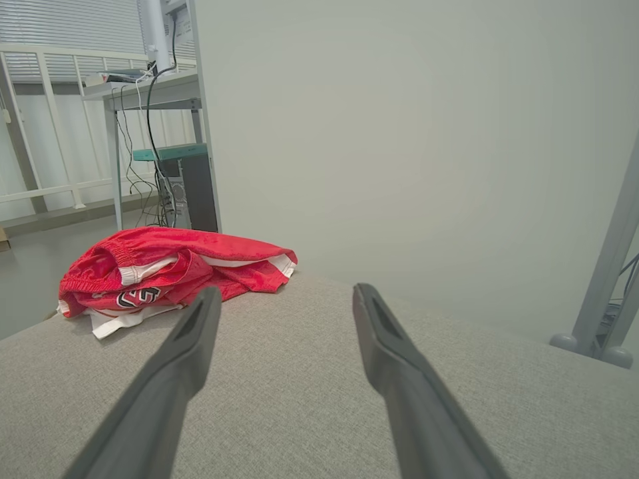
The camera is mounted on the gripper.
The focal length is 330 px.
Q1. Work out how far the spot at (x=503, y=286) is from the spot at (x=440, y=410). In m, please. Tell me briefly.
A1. approx 0.658m

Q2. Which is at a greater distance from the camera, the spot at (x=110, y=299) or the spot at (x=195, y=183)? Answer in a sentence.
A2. The spot at (x=195, y=183) sits farther back.

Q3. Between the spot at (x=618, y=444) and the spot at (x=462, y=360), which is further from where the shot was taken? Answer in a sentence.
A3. The spot at (x=462, y=360) is further away.

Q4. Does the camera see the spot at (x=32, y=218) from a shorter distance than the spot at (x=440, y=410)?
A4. No

